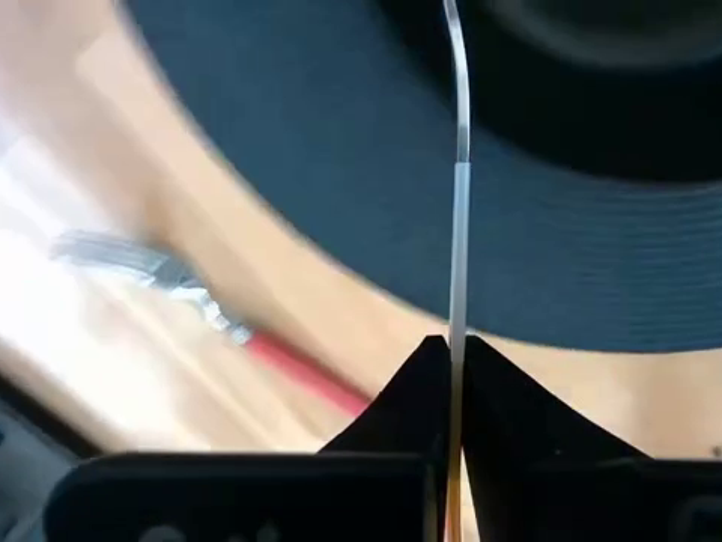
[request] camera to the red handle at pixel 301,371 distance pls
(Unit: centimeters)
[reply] 29 cm
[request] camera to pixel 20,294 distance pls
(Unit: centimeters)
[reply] 34 cm
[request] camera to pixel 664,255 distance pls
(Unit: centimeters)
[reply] 19 cm
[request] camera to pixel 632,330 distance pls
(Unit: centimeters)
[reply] 21 cm
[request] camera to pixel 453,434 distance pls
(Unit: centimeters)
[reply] 9 cm
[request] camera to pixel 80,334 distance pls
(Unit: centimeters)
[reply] 34 cm
